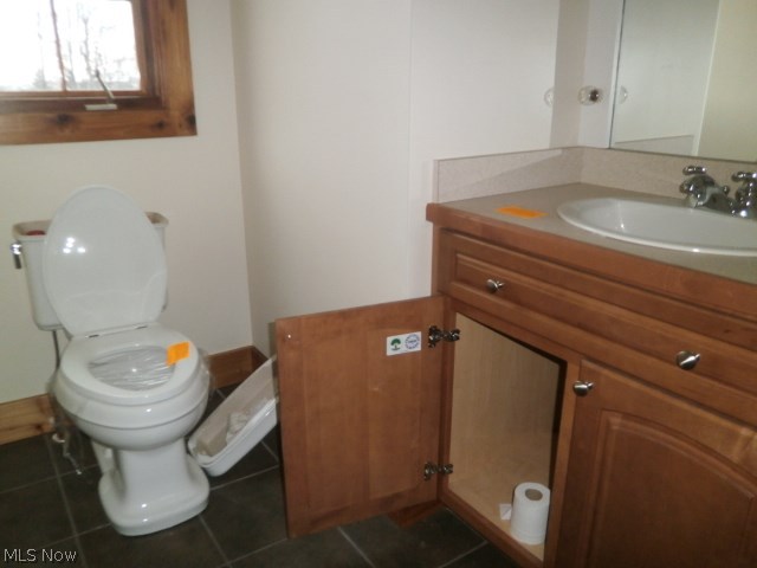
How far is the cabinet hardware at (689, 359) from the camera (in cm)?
88.6
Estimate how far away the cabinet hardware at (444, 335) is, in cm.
137.4
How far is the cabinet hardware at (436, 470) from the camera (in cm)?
150.1
